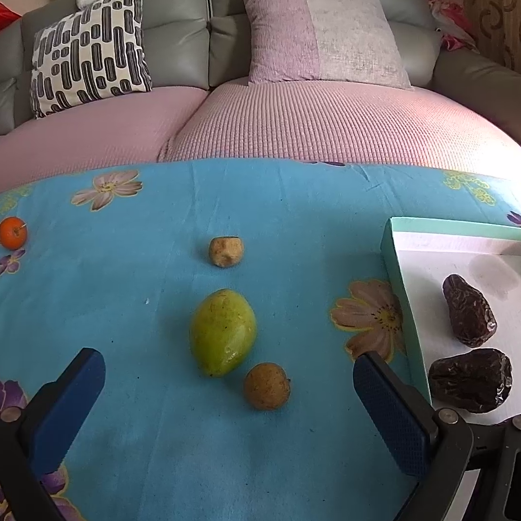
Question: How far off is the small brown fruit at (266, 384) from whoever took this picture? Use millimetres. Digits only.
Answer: 139

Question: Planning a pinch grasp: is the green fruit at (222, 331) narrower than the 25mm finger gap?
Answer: No.

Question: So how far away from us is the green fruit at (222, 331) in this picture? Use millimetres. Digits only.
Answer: 156

